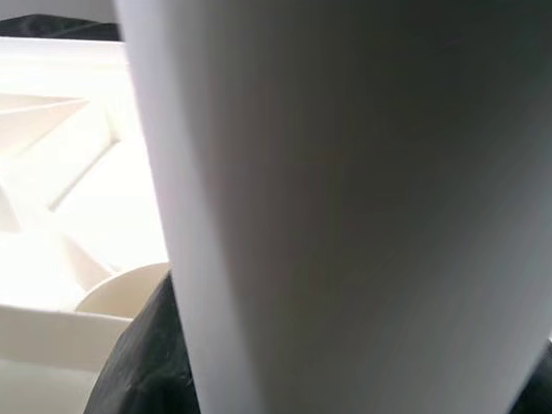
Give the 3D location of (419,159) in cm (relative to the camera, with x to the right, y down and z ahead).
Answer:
(1.5, -0.5, 4.4)

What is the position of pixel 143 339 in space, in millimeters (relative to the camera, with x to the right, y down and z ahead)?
(-20, 20, 63)

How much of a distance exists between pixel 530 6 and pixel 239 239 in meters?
0.039

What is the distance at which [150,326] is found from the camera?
0.065 metres

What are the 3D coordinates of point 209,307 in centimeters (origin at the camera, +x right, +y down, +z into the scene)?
(-0.9, 1.4, 5.9)

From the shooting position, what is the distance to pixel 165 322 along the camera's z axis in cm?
6.5

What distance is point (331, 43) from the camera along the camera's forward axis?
4.1cm

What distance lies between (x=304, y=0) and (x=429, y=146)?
0.019 meters

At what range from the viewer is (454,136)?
0.043 m

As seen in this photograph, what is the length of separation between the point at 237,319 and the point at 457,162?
34 millimetres

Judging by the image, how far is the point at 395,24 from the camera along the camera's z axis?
0.129 feet

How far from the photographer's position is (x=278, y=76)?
0.143 feet

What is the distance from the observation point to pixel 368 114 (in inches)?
1.70

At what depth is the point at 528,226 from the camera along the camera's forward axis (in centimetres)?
4.8

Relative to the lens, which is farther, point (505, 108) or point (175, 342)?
point (175, 342)

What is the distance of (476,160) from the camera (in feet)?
0.146

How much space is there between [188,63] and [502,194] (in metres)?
0.038

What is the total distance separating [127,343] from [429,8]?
0.196ft

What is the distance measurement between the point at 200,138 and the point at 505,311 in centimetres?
4.4
